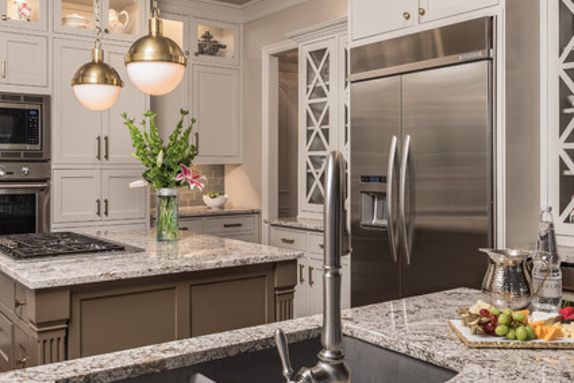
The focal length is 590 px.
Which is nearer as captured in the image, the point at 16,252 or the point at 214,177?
the point at 16,252

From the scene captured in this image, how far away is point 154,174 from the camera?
9.51 feet

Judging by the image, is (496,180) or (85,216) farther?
(85,216)

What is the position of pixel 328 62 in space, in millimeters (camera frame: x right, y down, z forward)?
(308, -950, 4402)

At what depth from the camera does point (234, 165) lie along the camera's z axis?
5858 mm

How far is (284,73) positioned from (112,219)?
2375 millimetres

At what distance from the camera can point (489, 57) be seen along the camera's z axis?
2849 mm

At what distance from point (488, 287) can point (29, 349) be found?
64.5 inches

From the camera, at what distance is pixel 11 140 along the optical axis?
427 centimetres

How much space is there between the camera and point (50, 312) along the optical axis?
80.8 inches

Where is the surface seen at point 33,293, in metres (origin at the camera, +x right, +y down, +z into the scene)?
(-0.88, 0.35, 2.04)

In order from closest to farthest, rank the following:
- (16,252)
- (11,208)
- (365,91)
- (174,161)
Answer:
(16,252) < (174,161) < (365,91) < (11,208)

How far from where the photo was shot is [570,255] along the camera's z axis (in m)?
2.67

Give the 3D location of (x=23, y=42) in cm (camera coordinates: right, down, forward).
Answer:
(-194, -110, 436)

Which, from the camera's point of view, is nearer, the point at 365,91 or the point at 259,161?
the point at 365,91

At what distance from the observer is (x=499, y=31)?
282 cm

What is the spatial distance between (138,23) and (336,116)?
189cm

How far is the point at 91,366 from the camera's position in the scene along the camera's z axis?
117cm

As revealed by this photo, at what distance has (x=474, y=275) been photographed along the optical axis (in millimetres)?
2898

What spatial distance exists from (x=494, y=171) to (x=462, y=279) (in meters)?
0.55

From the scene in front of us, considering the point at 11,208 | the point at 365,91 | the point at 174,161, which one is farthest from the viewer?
the point at 11,208

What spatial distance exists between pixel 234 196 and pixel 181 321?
3.51 meters

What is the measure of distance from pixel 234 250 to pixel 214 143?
2.93 m
